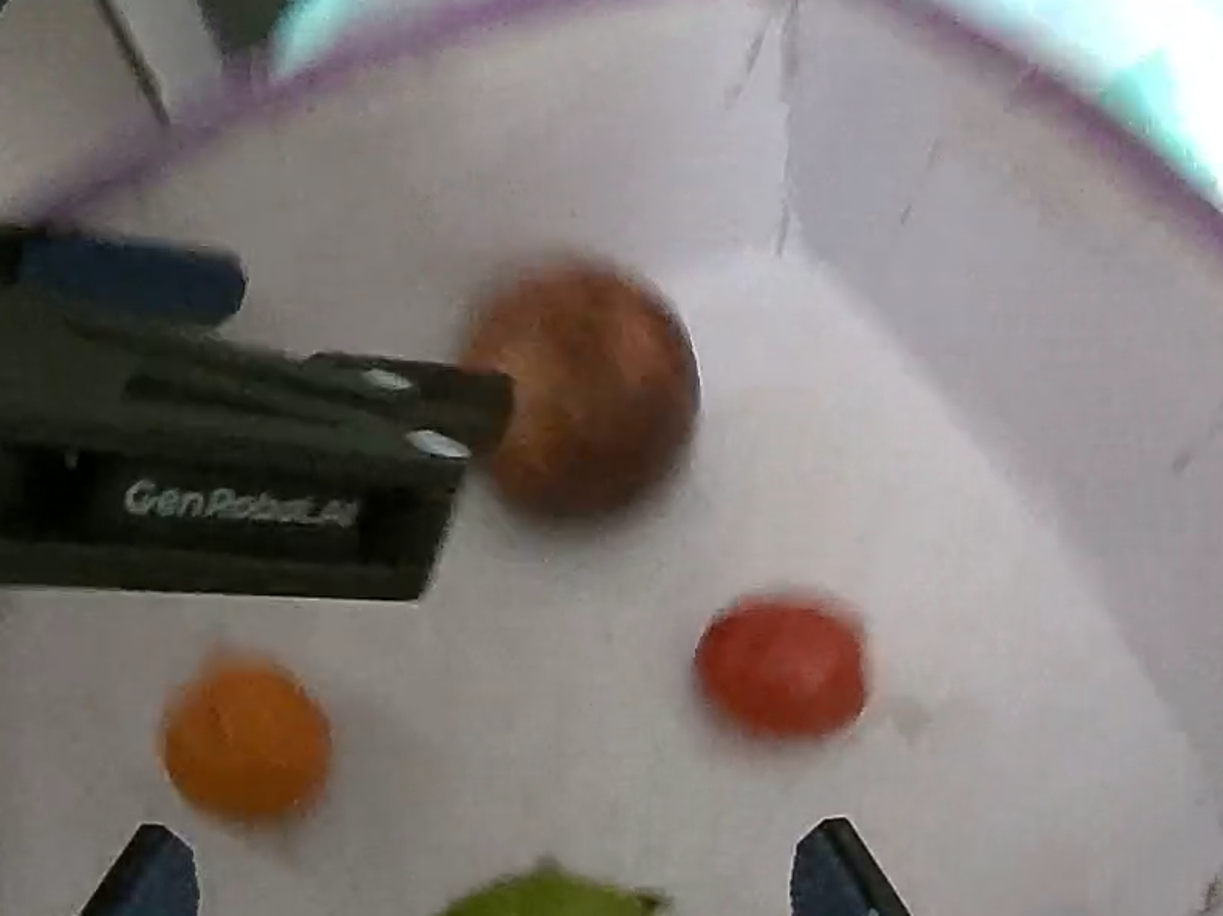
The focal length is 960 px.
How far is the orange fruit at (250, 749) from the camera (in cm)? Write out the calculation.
True size ≈ 4.0 cm
Edges: (189, 685), (306, 807)
Size in pixels = √((306 − 189)² + (807 − 685)²) = 169 px
Depth = focal length × true size / size in pixels = 960 × 4.0 / 169 = 22.7 cm
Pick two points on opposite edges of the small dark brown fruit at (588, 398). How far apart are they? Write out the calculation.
True size ≈ 6.4 cm
Edges: (555, 264), (616, 511)
Size in pixels = √((616 − 555)² + (511 − 264)²) = 254 px
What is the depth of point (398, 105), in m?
0.220
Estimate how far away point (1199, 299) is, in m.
0.163
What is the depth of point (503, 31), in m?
0.211
